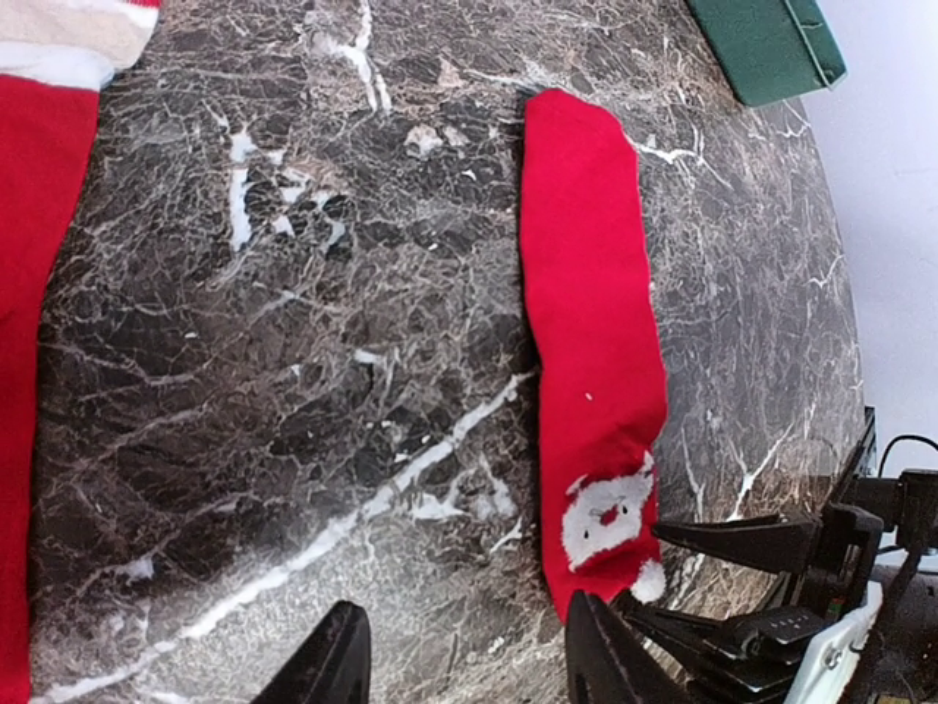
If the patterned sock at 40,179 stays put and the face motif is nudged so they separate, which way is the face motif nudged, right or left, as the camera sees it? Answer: right
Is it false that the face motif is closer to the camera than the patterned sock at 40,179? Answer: yes
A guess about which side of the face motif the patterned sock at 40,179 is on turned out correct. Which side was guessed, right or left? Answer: left
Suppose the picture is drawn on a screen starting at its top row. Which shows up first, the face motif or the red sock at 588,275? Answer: the red sock
